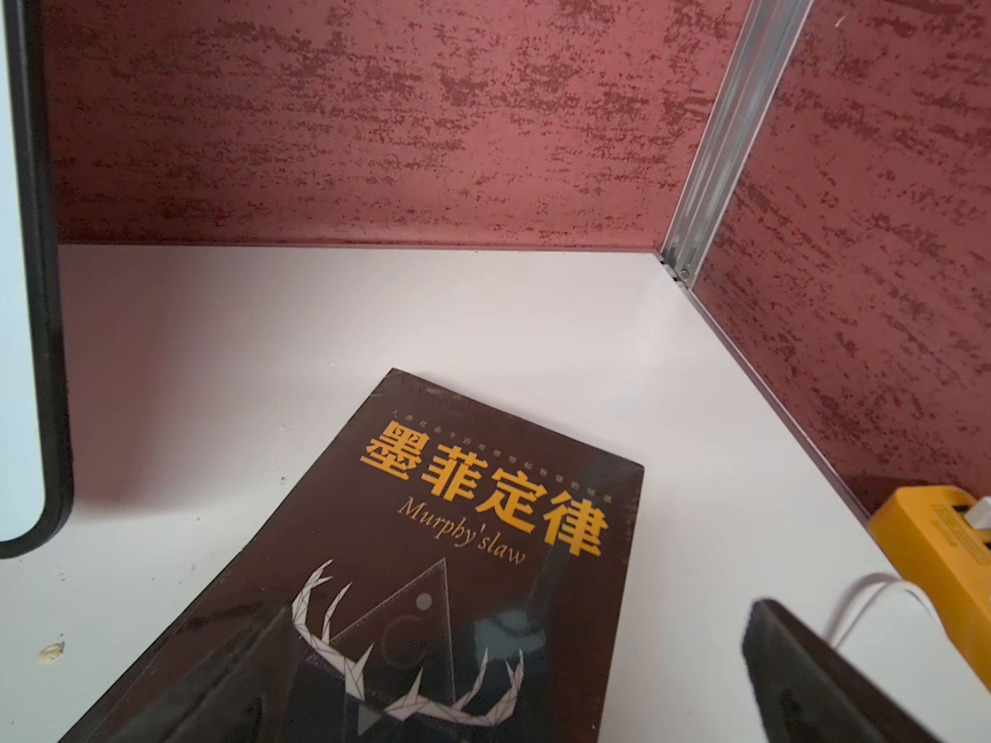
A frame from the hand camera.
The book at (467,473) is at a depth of 23.2cm.
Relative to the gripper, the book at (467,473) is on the left.
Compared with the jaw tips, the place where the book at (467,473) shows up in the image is higher.
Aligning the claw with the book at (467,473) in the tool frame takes 2.4cm to the left and 6.1cm down.
